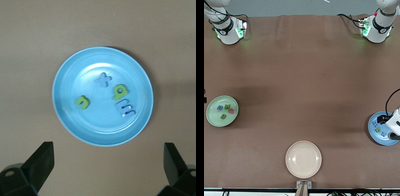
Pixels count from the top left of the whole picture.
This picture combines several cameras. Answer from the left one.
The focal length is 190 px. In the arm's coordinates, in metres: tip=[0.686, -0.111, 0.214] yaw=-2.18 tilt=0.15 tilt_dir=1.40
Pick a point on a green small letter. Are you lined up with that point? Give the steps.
Green small letter: at (120, 91)
Where the gripper would land: (129, 97)
Error right in the picture ≈ -0.019 m
Error up in the picture ≈ 0.011 m
Picture right, in the arm's axes = (cos(yaw), sin(yaw)) = (cos(-2.18), sin(-2.18)) = (-0.572, -0.820)
Picture up, in the arm's axes = (-sin(yaw), cos(yaw)) = (0.820, -0.572)
Move = error right · picture right + error up · picture up = -0.019 · (-0.572, -0.820) + 0.011 · (0.820, -0.572) = (0.020, 0.009) m
Goal = tip + move = (0.686, -0.111) + (0.020, 0.009) = (0.706, -0.102) m
Length of the move = √(0.020² + 0.009²) = 0.022 m
Lined up (within 0.02 m)? 0.022 ≥ 0.02, so no
